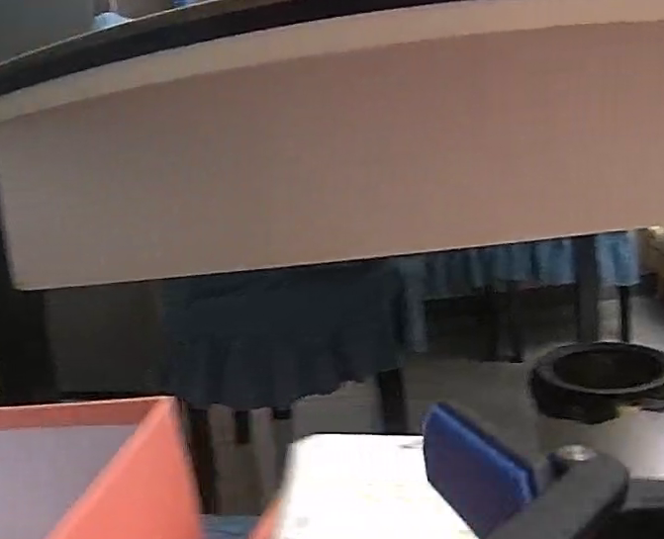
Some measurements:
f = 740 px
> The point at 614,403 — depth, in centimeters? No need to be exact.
92cm
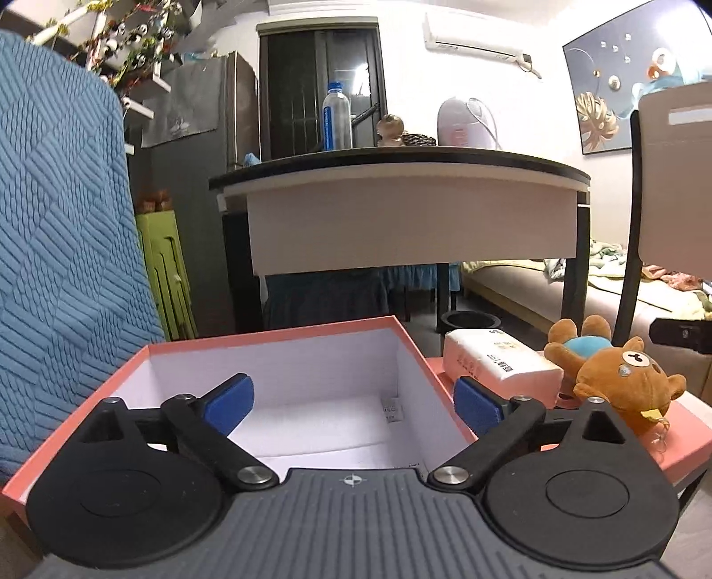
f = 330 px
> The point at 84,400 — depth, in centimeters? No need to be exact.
25cm
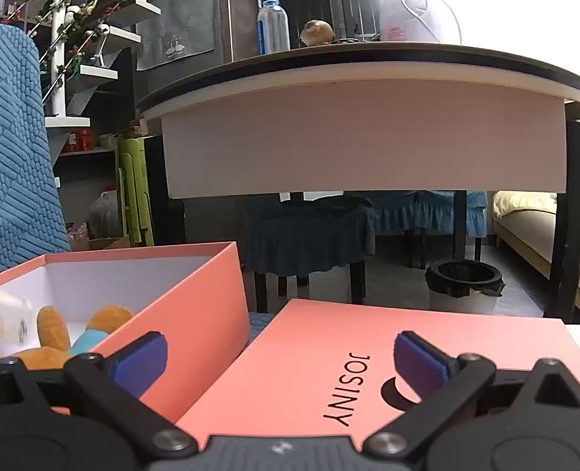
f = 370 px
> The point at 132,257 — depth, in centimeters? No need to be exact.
42cm
